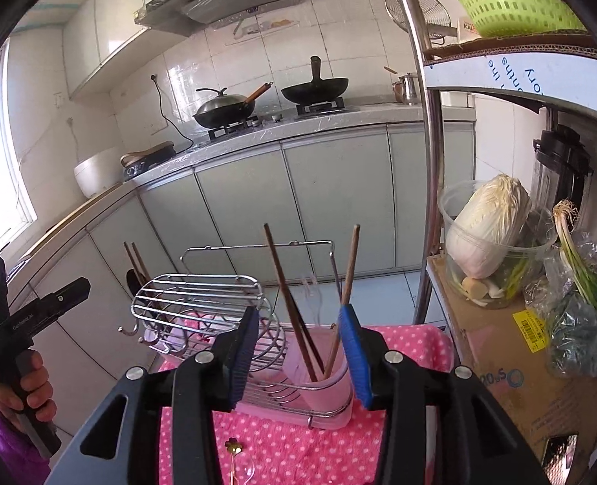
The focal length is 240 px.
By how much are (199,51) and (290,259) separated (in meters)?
1.394

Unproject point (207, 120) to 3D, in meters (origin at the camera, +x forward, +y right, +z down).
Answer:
(1.010, -0.441, -0.595)

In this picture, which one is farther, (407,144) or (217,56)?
(217,56)

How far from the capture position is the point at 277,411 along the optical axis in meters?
0.271

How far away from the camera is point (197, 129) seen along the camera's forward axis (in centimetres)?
135.2

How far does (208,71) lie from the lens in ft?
3.734

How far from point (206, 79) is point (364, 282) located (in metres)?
1.500

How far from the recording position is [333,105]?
98.6 cm

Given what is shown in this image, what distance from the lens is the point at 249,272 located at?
1221 mm

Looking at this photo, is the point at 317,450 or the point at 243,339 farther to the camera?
the point at 317,450

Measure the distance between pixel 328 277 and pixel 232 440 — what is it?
966 millimetres

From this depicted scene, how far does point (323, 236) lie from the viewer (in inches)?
41.31

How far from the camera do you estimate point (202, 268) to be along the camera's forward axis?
4.085 feet

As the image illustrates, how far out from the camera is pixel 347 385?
0.221m

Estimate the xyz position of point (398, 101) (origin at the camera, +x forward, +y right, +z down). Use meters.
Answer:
(1.047, 0.529, -0.753)

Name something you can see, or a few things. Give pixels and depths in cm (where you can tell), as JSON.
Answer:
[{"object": "cloth", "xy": [297, 453], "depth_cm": 23.7}, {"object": "clear spoon", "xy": [247, 475]}, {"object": "cardboard box", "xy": [513, 363]}, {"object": "rack", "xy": [204, 304]}, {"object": "tub", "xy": [490, 234], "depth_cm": 28.5}, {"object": "gold flower-tipped spoon", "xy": [234, 450], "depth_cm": 24.8}]

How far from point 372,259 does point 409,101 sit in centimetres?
77.0

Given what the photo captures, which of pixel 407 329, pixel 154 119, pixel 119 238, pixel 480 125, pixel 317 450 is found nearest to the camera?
pixel 317 450
